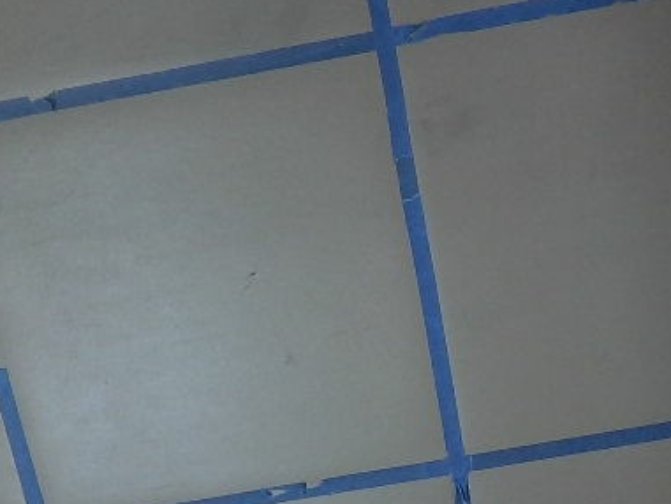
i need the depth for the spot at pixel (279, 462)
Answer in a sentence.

The spot at pixel (279, 462) sits about 47cm away.

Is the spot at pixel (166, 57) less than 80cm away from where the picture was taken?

yes

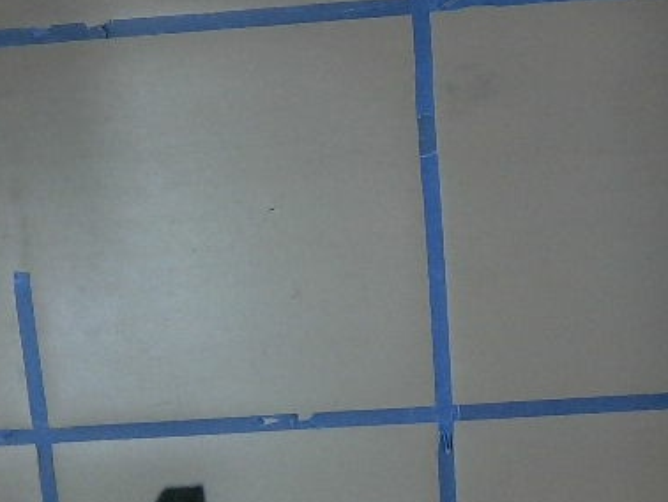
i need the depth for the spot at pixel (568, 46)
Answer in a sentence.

The spot at pixel (568, 46) sits about 45cm away.

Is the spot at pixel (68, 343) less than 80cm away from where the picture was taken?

yes

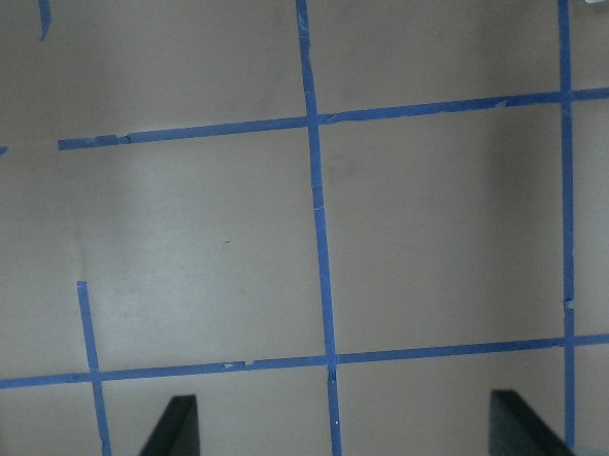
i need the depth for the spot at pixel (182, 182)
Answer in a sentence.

The spot at pixel (182, 182) sits about 47cm away.

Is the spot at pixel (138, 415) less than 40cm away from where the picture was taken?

no

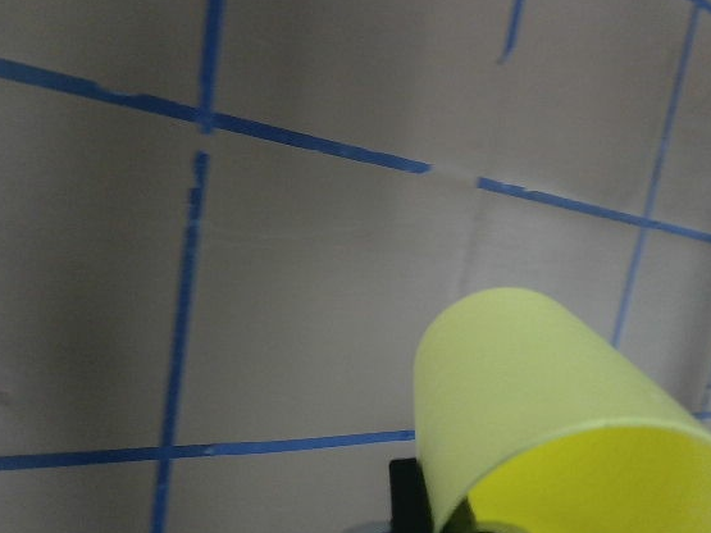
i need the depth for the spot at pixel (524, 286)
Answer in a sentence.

The spot at pixel (524, 286) sits about 49cm away.

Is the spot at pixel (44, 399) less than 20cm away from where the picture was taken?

no

